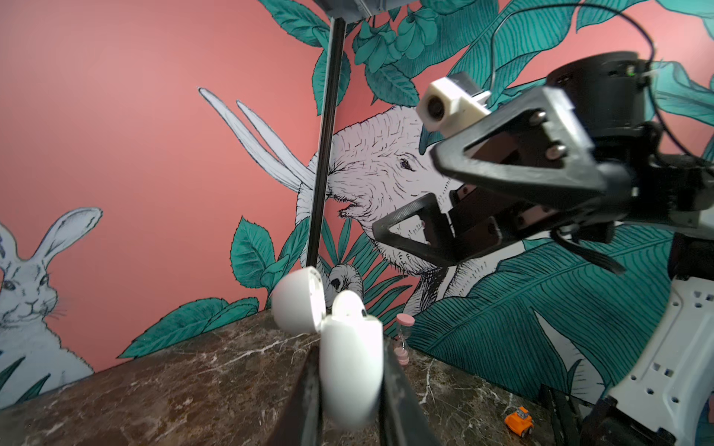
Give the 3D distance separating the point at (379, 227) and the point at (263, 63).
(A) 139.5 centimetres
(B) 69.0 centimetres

(B)

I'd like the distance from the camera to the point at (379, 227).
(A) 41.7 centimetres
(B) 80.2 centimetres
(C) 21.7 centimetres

(C)

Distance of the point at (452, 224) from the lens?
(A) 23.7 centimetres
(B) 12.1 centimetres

(A)

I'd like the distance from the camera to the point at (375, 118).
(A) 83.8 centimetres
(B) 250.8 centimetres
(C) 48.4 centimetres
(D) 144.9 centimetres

(A)

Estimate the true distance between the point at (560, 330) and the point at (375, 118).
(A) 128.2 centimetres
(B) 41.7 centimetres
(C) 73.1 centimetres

(C)

